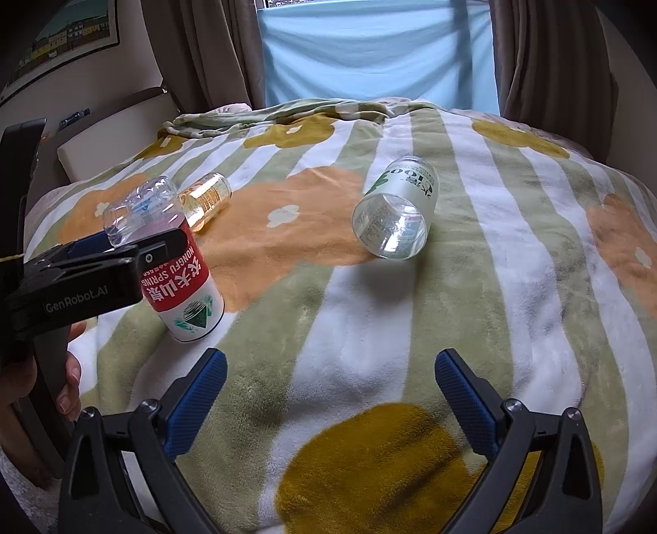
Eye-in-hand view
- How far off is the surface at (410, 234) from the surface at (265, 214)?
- approx. 17.9 cm
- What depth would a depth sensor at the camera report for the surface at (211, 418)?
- approx. 12.4 cm
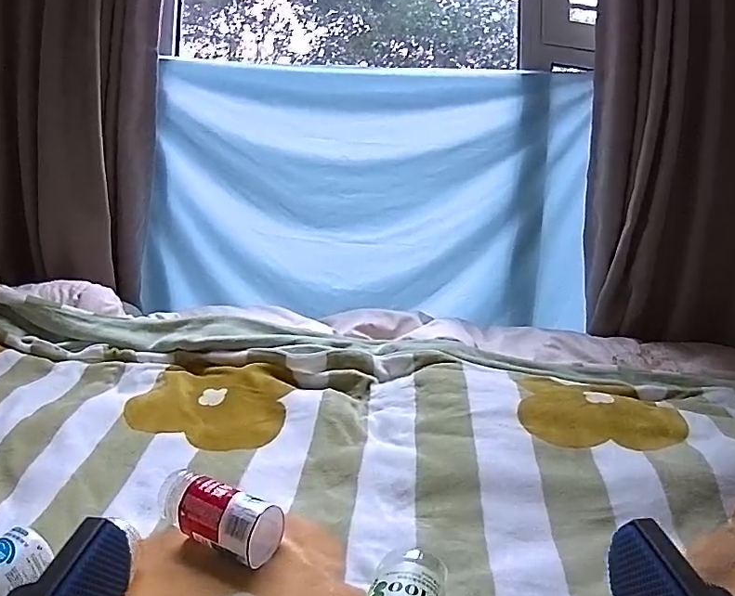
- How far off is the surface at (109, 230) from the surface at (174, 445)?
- approx. 62.4 cm
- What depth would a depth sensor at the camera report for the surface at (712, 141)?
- approx. 110.4 cm
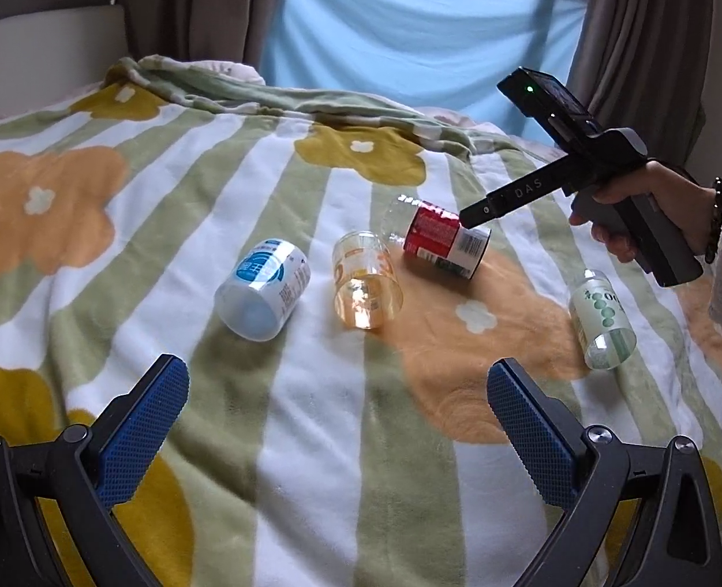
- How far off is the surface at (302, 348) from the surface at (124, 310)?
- approx. 15.7 cm
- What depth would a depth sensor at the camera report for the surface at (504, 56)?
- approx. 89.1 cm
